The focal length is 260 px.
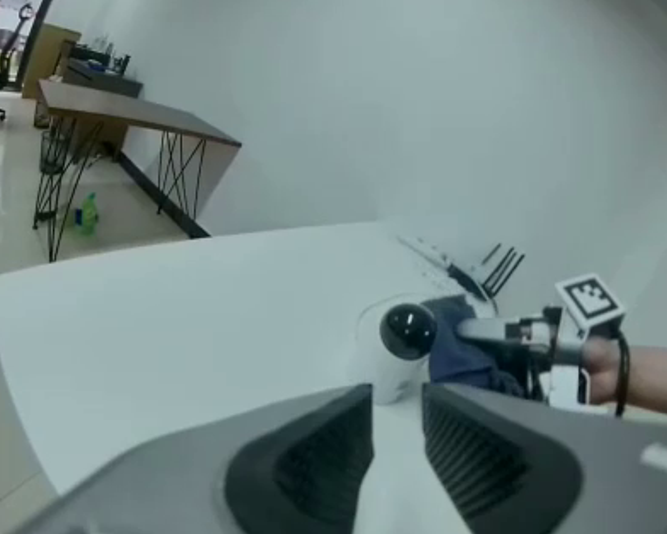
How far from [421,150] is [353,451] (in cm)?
115.5

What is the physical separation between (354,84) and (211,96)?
0.970 meters

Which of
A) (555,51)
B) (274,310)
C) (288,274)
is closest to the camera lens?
(274,310)

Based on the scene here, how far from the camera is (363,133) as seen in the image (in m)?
1.105

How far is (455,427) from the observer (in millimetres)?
80

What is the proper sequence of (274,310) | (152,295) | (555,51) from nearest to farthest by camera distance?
(152,295) → (274,310) → (555,51)

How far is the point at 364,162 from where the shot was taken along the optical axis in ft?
3.717

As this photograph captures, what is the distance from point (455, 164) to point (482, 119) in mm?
231

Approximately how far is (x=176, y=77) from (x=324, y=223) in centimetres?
164.4

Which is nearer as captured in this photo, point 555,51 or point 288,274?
point 288,274

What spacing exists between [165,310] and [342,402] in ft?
0.811

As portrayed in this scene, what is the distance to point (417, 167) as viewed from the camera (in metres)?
1.039

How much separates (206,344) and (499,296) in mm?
1158

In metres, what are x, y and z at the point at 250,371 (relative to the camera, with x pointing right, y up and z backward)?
(-0.086, -0.105, -0.252)

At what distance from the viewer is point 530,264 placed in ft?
2.992

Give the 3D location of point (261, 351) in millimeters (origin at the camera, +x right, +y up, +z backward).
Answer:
(-82, -93, -280)

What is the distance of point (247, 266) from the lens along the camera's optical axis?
0.403m

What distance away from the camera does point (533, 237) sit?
0.883 m

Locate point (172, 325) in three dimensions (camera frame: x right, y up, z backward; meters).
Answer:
(-0.168, -0.060, -0.252)

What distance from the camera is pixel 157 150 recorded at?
1.678m

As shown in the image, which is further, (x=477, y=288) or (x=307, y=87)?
(x=307, y=87)

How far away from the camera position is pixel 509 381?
22.5cm

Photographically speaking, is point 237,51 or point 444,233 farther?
point 237,51
